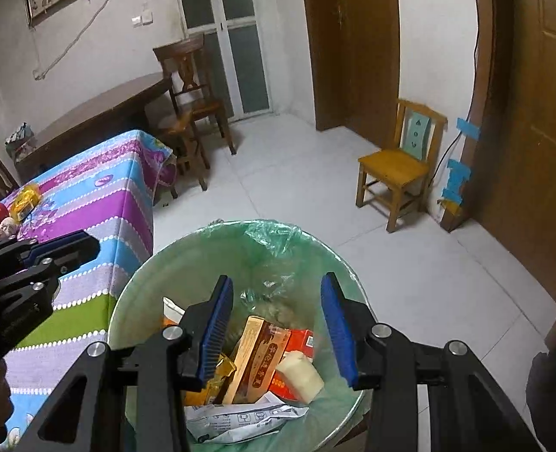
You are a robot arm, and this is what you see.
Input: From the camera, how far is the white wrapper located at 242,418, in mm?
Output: 210
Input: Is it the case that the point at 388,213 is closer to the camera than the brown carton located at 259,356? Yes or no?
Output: No.
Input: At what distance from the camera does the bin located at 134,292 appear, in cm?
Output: 23.9
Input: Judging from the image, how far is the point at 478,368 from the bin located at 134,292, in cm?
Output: 28.1
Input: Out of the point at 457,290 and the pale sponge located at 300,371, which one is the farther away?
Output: point at 457,290
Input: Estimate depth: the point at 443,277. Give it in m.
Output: 1.000
